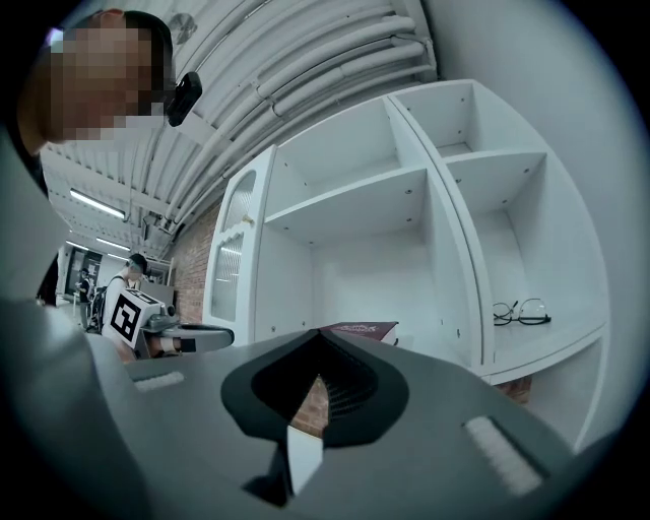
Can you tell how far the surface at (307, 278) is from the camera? About 52.4 cm
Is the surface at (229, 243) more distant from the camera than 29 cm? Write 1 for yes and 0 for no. 1
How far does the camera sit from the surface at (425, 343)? About 33.5 cm
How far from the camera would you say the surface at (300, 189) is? About 58.0 cm
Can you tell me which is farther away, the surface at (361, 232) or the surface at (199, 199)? The surface at (199, 199)
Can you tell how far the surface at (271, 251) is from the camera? About 39.8 cm
